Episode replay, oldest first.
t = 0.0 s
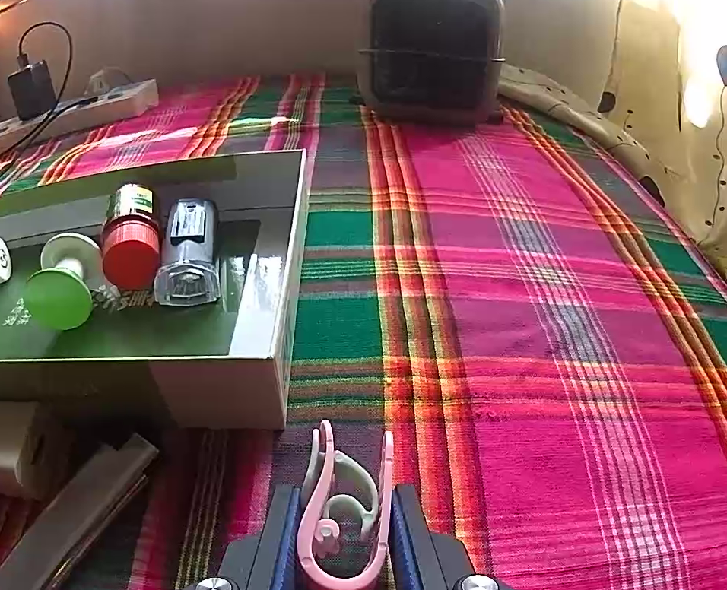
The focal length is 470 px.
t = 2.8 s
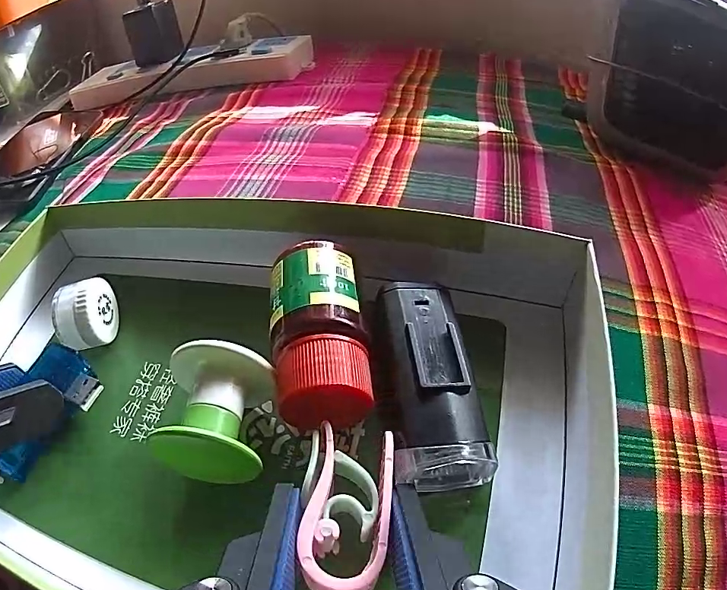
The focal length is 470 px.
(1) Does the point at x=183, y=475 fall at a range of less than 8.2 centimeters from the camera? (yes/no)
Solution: no
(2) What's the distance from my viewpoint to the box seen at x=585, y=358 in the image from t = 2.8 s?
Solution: It's 13.2 centimeters away.
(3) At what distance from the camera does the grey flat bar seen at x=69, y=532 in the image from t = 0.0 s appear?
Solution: The camera is 10.5 centimeters from the grey flat bar seen at x=69, y=532 in the image from t = 0.0 s.
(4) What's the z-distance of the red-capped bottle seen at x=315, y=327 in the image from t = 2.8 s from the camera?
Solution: I'd say 13.0 centimeters.
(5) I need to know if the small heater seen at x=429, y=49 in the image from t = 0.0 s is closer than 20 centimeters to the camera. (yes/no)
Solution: no
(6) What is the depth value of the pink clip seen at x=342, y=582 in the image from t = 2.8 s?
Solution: Around 8.9 centimeters.
